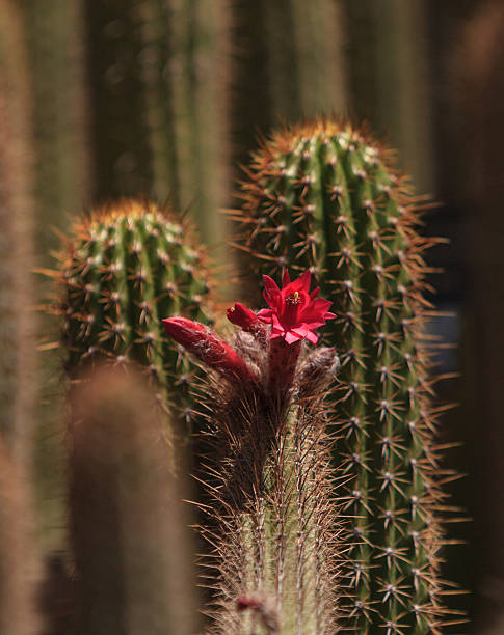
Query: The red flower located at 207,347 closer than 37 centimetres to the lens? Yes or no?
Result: No
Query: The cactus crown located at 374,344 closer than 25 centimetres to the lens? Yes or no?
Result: No
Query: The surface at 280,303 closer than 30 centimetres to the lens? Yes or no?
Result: No
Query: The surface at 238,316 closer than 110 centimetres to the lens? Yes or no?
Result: Yes
